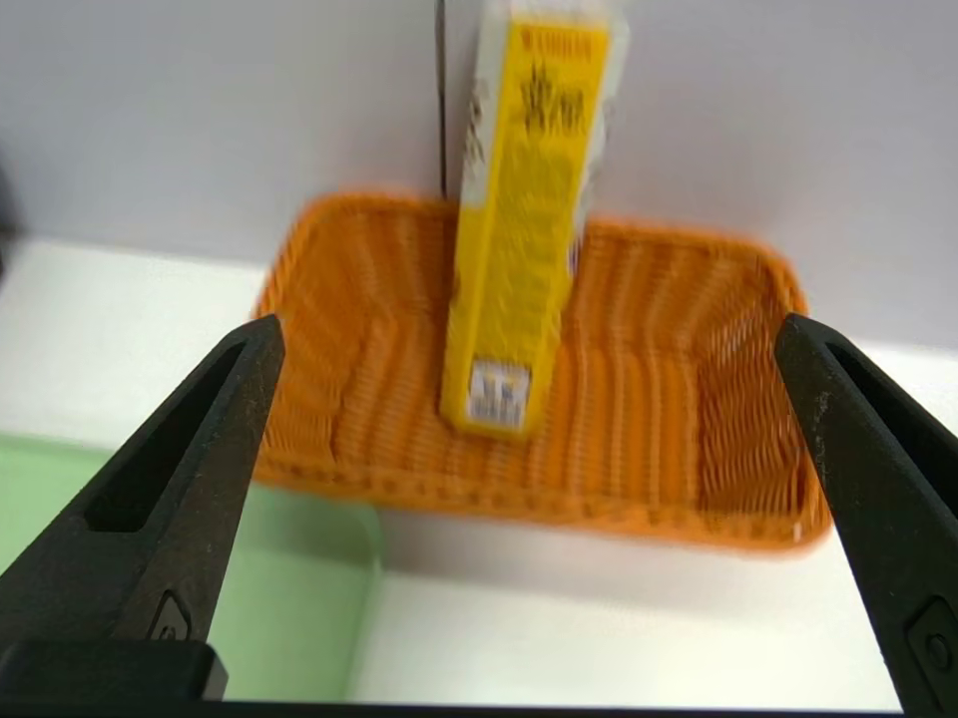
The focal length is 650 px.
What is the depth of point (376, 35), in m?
0.335
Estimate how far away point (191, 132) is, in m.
0.397
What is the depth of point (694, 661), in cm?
33.6
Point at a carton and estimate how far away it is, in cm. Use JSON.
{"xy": [527, 230], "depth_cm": 29.7}
